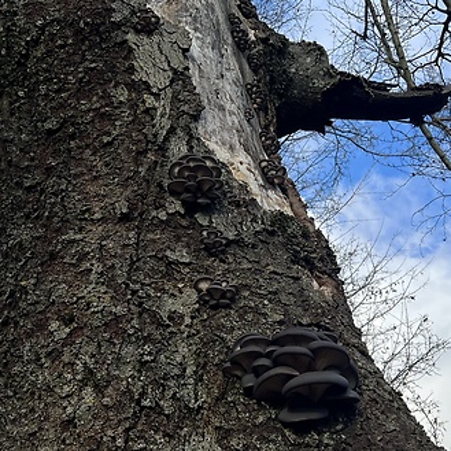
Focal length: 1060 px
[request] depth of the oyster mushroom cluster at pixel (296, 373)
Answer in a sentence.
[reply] The camera is 1.54 meters from the oyster mushroom cluster at pixel (296, 373).
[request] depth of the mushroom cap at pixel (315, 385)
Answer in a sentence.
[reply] The camera is 1.52 meters from the mushroom cap at pixel (315, 385).
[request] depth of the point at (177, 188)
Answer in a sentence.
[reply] The camera is 1.83 meters from the point at (177, 188).
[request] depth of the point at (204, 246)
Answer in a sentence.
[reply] The camera is 1.78 meters from the point at (204, 246).
